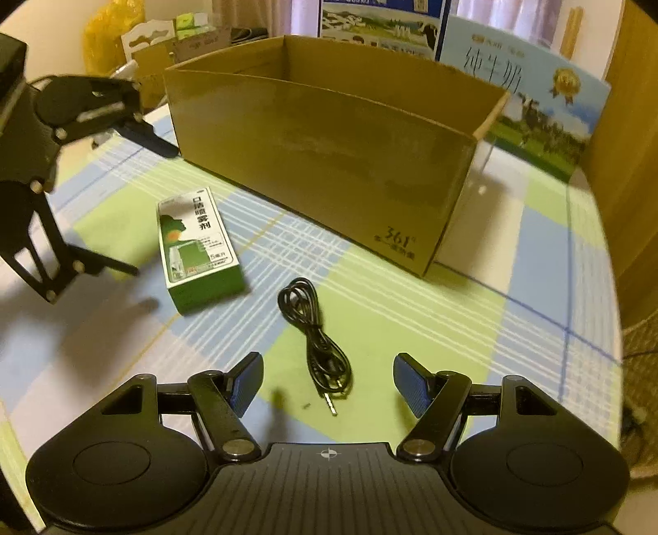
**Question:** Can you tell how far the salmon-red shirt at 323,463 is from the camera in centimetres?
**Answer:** not visible

**Question:** In the actual world, the spot at pixel 142,449 is how far from the open cardboard box at 329,144 in centimetres?
**Answer:** roughly 21.5 centimeters

**Question:** Are the camera and the spot at pixel 535,144 more than 30 centimeters apart? (yes/no)
**Answer:** yes

